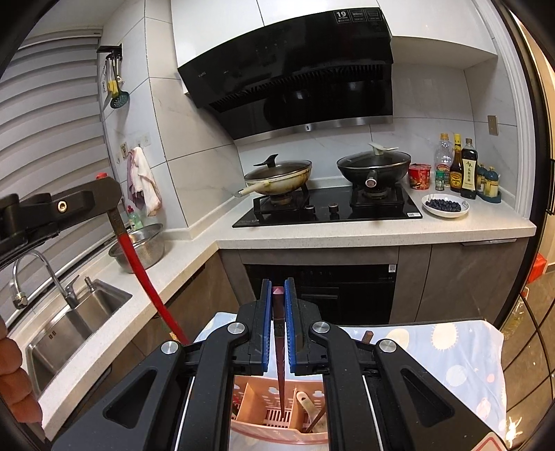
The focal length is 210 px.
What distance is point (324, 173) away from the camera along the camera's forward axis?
3.813 ft

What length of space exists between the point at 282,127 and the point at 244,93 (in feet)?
0.98

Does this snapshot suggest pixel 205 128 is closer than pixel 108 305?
No

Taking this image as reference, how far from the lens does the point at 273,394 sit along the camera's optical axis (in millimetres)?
236

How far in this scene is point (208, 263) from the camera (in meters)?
0.80

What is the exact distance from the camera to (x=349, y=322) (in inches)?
33.20

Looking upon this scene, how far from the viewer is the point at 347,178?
2.717 ft

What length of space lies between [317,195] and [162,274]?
31.12 inches

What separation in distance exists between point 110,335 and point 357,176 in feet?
3.18

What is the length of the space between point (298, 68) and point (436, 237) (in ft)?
2.56

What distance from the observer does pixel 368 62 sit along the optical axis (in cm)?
56.6

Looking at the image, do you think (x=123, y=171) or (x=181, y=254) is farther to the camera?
(x=123, y=171)

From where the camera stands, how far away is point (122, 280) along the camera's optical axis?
68.1cm

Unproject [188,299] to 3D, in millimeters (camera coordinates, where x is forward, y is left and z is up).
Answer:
(689, 320, -233)

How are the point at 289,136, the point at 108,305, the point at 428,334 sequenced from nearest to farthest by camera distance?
1. the point at 428,334
2. the point at 108,305
3. the point at 289,136

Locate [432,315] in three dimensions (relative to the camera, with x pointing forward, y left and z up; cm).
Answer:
(68.3, -64.2, -34.5)

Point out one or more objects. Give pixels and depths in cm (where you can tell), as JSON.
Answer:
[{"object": "pink holder", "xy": [271, 416], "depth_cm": 25.9}, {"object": "dark brown chopstick", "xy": [279, 347]}, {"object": "red chopstick", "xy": [143, 275]}, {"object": "blueberry plate", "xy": [446, 205], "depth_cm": 60.2}, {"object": "sink", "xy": [69, 326]}]

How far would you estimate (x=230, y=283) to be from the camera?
938 mm
